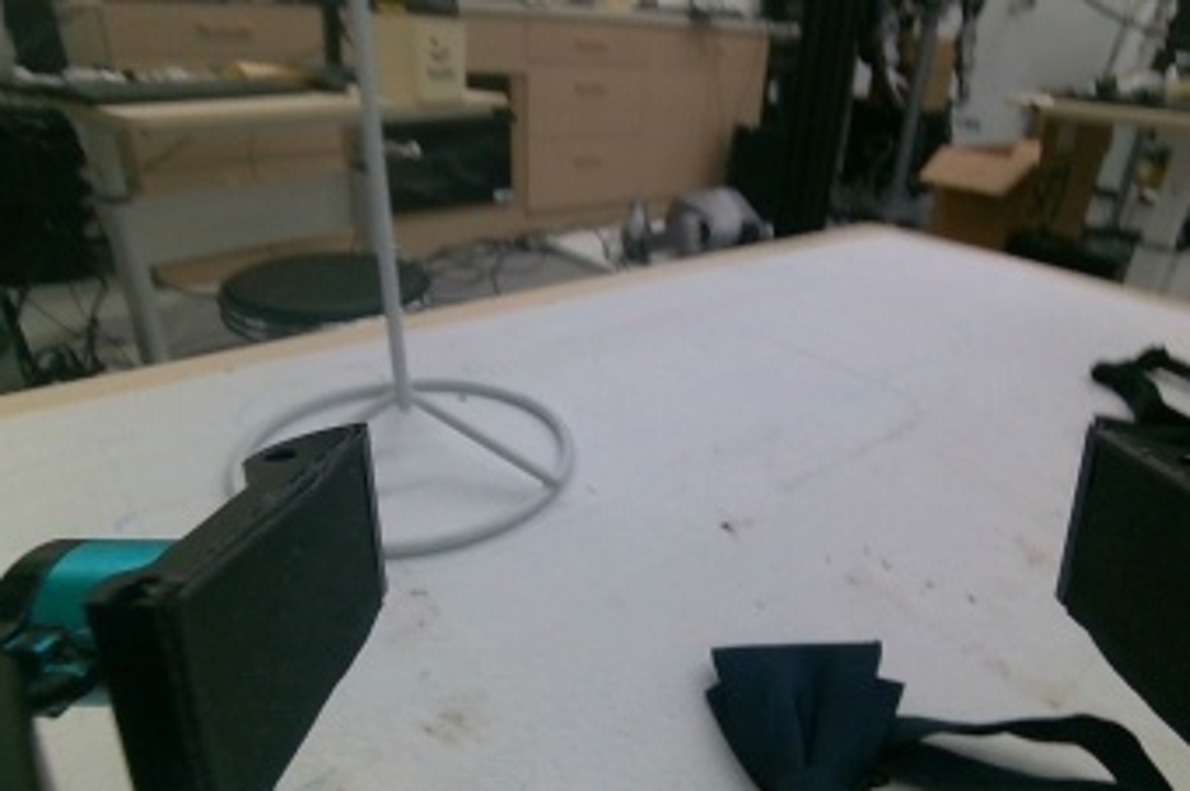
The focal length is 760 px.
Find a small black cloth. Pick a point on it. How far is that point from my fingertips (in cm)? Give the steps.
Where the fingertips would meet: pixel (709, 469), depth ≈ 11.4 cm
Small black cloth: pixel (799, 698), depth ≈ 20.7 cm
Ahead = object depth - fingertip depth = 20.7 - 11.4 = 9.3 cm
Right of the fingertips ≈ 3.3 cm
Down from the fingertips ≈ 6.9 cm
Straight-line distance = √(ahead² + right² + down²) = √(9.3² + 3.3² + 6.9²) = 12.0 cm
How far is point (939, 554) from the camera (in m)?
0.285
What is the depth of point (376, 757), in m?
0.195
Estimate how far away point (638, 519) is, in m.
0.294
